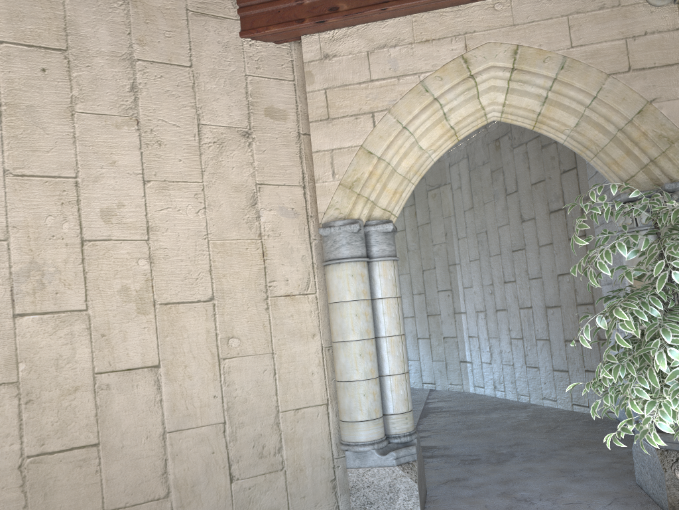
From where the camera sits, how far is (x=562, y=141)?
11.5ft

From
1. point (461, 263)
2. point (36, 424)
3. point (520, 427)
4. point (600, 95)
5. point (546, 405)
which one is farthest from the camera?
point (461, 263)

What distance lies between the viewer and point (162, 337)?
314 centimetres

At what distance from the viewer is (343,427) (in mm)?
3448

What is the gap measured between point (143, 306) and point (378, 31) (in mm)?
2105

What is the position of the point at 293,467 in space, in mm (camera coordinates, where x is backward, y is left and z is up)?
(-3442, 270, -1085)

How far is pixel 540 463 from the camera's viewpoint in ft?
14.0

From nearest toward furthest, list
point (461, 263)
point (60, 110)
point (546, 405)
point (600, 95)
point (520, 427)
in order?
point (60, 110) < point (600, 95) < point (520, 427) < point (546, 405) < point (461, 263)

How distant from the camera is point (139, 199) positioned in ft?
10.3

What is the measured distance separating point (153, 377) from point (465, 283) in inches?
222

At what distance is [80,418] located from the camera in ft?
9.51

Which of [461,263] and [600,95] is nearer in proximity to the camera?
[600,95]

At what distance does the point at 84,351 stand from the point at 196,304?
2.03 ft

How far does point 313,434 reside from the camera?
353cm

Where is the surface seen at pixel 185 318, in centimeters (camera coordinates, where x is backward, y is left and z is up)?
(-321, 84, -20)

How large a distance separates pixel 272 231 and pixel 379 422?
51.0 inches

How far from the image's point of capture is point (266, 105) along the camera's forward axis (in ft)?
11.8

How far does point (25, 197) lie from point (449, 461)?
11.3 feet

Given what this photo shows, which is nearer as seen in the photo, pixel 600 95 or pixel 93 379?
pixel 93 379

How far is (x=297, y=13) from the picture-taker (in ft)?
11.5

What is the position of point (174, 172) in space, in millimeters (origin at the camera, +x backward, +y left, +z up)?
(-3262, 919, 607)

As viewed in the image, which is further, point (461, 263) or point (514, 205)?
point (461, 263)

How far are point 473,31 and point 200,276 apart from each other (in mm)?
2107
